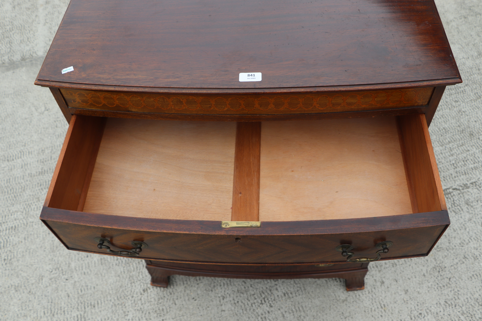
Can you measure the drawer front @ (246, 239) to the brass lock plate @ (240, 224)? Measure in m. Looks like 0.029m.
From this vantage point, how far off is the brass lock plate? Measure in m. About 0.917m from the camera.
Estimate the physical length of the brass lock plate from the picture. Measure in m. It's 0.066m long.
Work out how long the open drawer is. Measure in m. Somewhere around 0.753m.
